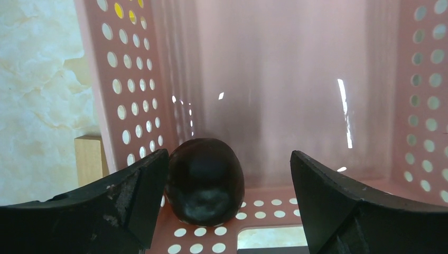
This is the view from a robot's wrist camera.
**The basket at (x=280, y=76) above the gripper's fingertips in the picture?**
Yes.

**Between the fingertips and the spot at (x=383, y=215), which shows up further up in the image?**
The fingertips.

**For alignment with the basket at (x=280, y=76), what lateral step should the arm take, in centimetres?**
4.4 cm right.

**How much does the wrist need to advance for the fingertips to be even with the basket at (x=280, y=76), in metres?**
0.072 m.

